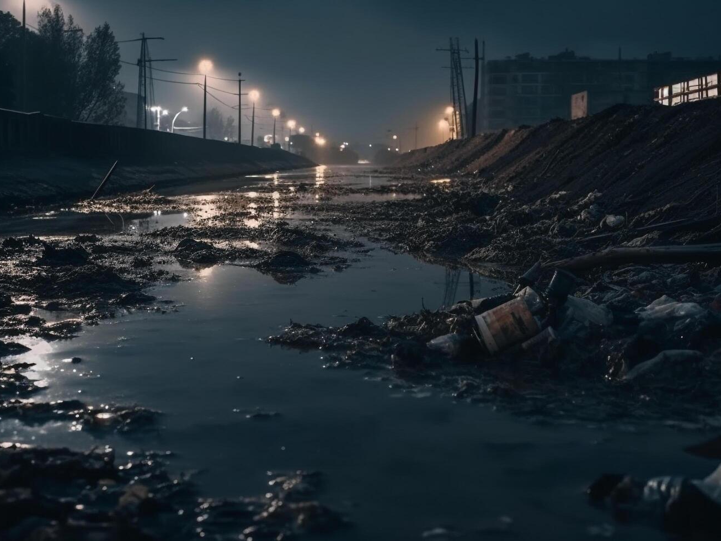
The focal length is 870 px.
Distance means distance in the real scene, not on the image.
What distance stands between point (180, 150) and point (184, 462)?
41.0 metres

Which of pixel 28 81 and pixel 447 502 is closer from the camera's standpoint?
pixel 447 502

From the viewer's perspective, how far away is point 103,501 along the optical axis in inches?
115

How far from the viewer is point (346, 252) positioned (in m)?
10.4

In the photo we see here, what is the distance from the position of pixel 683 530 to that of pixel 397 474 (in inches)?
39.6

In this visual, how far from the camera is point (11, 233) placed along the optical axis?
1219 centimetres

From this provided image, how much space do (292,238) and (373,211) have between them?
246 inches

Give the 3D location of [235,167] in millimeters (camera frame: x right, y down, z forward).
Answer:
(-7478, -6171, 52209)

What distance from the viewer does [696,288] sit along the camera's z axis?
6658mm

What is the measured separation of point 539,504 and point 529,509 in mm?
62

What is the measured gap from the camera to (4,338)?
17.4ft

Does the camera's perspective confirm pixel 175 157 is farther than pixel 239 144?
No

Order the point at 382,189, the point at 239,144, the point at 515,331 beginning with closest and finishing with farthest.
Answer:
the point at 515,331, the point at 382,189, the point at 239,144

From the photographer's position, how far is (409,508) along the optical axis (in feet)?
9.71

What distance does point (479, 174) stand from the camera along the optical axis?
3607 centimetres

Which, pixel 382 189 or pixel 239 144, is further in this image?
pixel 239 144

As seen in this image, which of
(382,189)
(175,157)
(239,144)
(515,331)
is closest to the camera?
(515,331)

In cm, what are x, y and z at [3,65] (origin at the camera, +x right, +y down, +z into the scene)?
(-1884, -1082, 4546)

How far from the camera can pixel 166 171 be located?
116 feet

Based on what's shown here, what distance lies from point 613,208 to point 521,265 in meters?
3.82

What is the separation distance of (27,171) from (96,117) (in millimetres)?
46002

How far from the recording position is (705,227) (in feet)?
27.9

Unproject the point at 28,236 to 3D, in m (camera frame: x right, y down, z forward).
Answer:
(-4.32, -0.44, 11.25)
